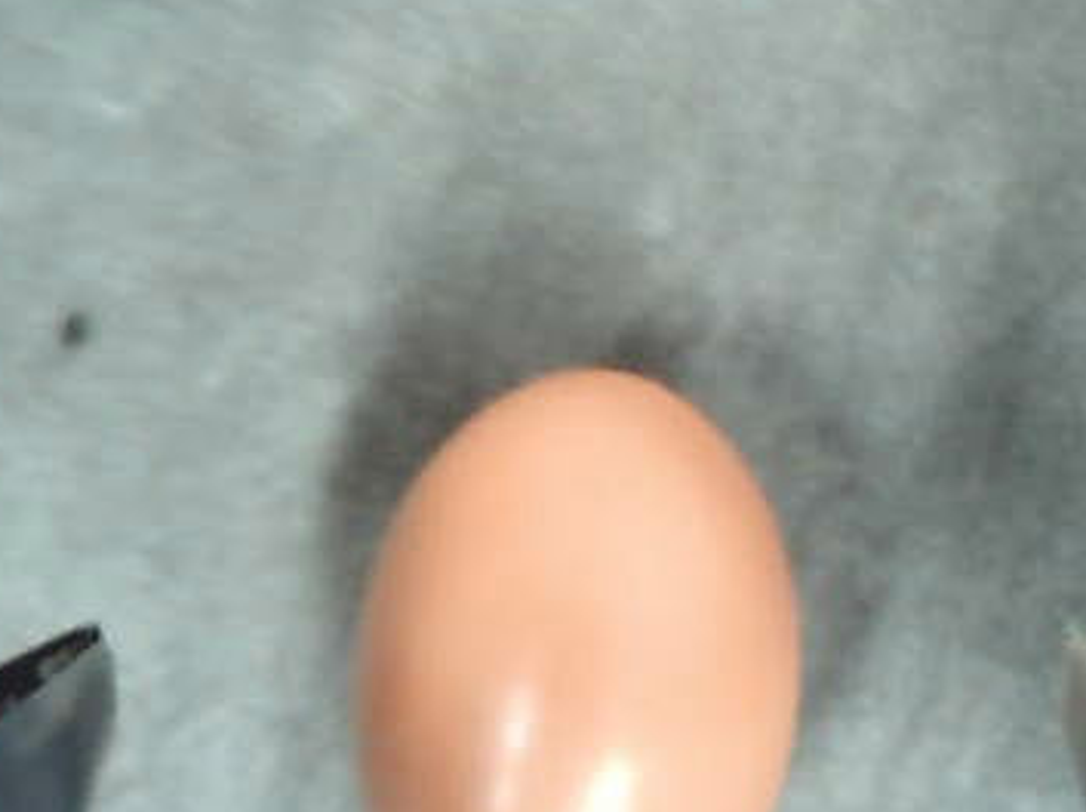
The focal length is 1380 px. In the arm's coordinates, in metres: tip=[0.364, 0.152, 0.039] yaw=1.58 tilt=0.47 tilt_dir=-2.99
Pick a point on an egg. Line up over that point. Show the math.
Egg: at (579, 684)
Going straight down, the gripper lands at: (617, 666)
Error right in the image ≈ -0.002 m
Error up in the image ≈ 0.000 m
Image right, in the arm's axes = (cos(yaw), sin(yaw)) = (cos(1.58), sin(1.58)) = (-0.009, 1.000)
Image up, in the arm's axes = (-sin(yaw), cos(yaw)) = (-1.000, -0.009)
Move = error right × image right + error up × image up = -0.002 × (-0.009, 1.000) + 0.000 × (-1.000, -0.009) = (0.000, -0.002) m
Goal = tip + move = (0.364, 0.152) + (0.000, -0.002) = (0.364, 0.150) m
Distance to move = √(0.000² + (-0.002)²) = 0.002 m
Already lined up (within 0.02 m)? 0.002 < 0.02, so yes
